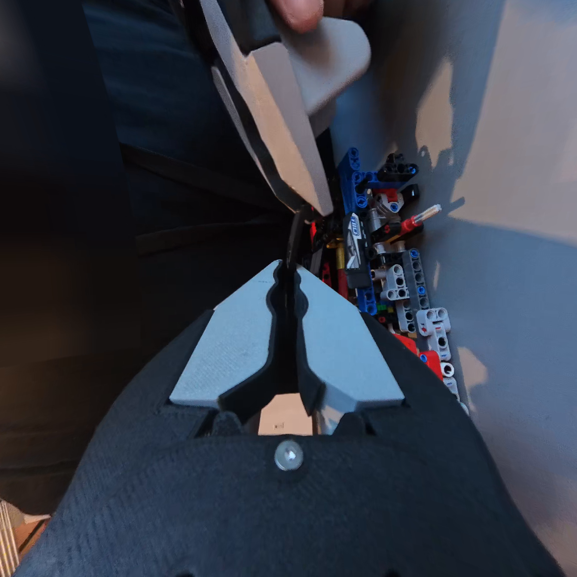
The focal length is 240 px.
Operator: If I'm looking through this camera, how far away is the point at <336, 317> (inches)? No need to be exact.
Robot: It's 4 inches away.
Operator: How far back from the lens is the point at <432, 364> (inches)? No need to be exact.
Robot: Depth: 6 inches.
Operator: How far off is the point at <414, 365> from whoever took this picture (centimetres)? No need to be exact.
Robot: Maybe 7 centimetres.
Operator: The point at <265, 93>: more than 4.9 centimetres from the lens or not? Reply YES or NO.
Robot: YES
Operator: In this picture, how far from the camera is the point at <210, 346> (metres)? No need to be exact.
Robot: Approximately 0.08 metres.
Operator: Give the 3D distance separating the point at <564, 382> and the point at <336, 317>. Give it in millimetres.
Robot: That's roughly 97 millimetres.
